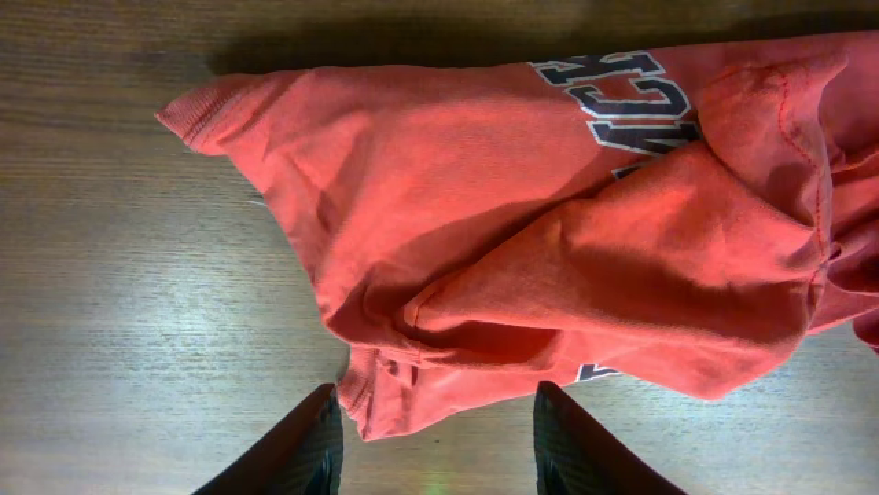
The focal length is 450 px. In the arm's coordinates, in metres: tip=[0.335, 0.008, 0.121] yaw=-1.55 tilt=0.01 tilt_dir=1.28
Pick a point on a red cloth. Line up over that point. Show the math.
Red cloth: at (514, 261)
Going straight down, the gripper lands at: (441, 226)
Gap right in the image ≈ 0.029 m
Gap up in the image ≈ -0.010 m
Image right, in the arm's axes = (cos(yaw), sin(yaw)) = (cos(-1.55), sin(-1.55)) = (0.021, -1.000)
Image up, in the arm's axes = (-sin(yaw), cos(yaw)) = (1.000, 0.021)
Move = gap right * image right + gap up * image up = 0.029 * (0.021, -1.000) + (-0.010) * (1.000, 0.021) = (-0.009, -0.029) m
Goal = tip + move = (0.335, 0.008) + (-0.009, -0.029) = (0.326, -0.021) m
Distance to move = sqrt((-0.009)^2 + (-0.029)^2) = 0.030 m
Lined up already (within 0.02 m)? 0.030 >= 0.02, so no
